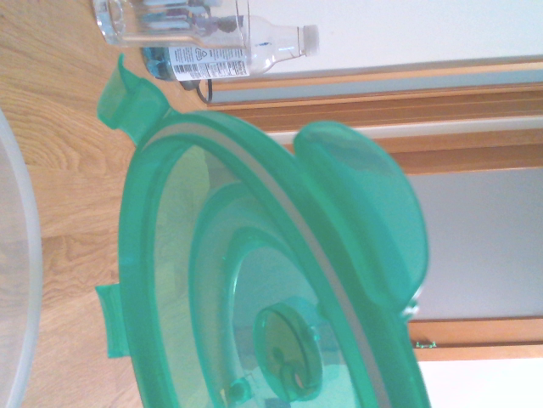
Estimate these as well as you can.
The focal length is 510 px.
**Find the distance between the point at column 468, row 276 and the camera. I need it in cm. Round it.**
The estimated depth of the point at column 468, row 276 from the camera is 255 centimeters.

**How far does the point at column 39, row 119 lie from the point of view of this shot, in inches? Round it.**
The camera sees the point at column 39, row 119 at a depth of 15 inches.

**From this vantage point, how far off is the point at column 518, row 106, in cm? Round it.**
The z-distance from the camera to the point at column 518, row 106 is 215 centimeters.

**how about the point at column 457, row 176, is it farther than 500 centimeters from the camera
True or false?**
False

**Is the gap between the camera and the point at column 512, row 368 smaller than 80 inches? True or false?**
False

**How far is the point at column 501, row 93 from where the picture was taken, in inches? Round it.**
The point at column 501, row 93 has a depth from the camera of 84 inches.

